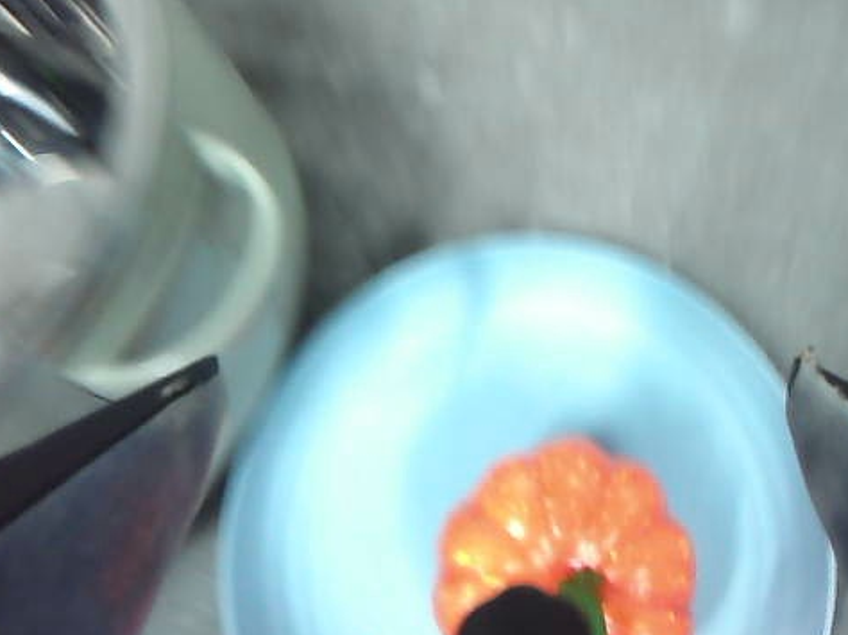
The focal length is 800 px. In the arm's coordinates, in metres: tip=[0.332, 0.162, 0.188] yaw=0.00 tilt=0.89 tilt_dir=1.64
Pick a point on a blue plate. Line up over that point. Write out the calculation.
Blue plate: at (492, 346)
Going straight down, the gripper lands at: (538, 507)
Gap right in the picture ≈ -0.019 m
Gap up in the picture ≈ 0.069 m
Picture right, in the arm's axes = (cos(yaw), sin(yaw)) = (cos(0.00), sin(0.00)) = (1.000, 0.000)
Picture up, in the arm's axes = (-sin(yaw), cos(yaw)) = (0.000, 1.000)
Move = gap right × picture right + gap up × picture up = -0.019 × (1.000, 0.000) + 0.069 × (0.000, 1.000) = (-0.019, 0.069) m
Target = tip + move = (0.332, 0.162) + (-0.019, 0.069) = (0.313, 0.231) m
Length of the move = √((-0.019)² + 0.069²) = 0.072 m
Lined up before moving (within 0.02 m)? 0.072 ≥ 0.02, so no
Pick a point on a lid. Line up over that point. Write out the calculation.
Lid: at (40, 113)
Going straight down, the gripper lands at: (538, 507)
Gap right in the picture ≈ -0.200 m
Gap up in the picture ≈ 0.156 m
Picture right, in the arm's axes = (cos(yaw), sin(yaw)) = (cos(0.00), sin(0.00)) = (1.000, 0.000)
Picture up, in the arm's axes = (-sin(yaw), cos(yaw)) = (0.000, 1.000)
Move = gap right × picture right + gap up × picture up = -0.200 × (1.000, 0.000) + 0.156 × (0.000, 1.000) = (-0.200, 0.156) m
Target = tip + move = (0.332, 0.162) + (-0.200, 0.156) = (0.132, 0.318) m
Length of the move = √((-0.200)² + 0.156²) = 0.254 m
Lined up before moving (within 0.02 m)? 0.254 ≥ 0.02, so no
